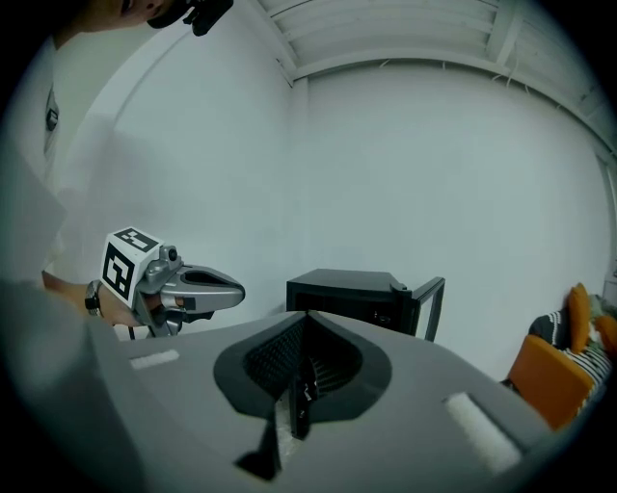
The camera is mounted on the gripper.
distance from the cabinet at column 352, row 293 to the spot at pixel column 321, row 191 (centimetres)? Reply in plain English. Straight-line distance, the cabinet at column 352, row 293 to the spot at pixel column 321, row 191: 68.7 centimetres.
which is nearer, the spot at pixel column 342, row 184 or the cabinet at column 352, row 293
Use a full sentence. Comparing how far the spot at pixel column 342, row 184 and the cabinet at column 352, row 293 are from the camera, the nearer is the cabinet at column 352, row 293.
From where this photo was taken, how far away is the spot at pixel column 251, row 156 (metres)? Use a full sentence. The depth of the spot at pixel column 251, row 156 is 0.679 metres.
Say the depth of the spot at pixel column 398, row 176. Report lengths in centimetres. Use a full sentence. Relative to the camera, the spot at pixel column 398, row 176 sits at a depth of 72.5 centimetres.
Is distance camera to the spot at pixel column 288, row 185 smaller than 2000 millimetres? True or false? True
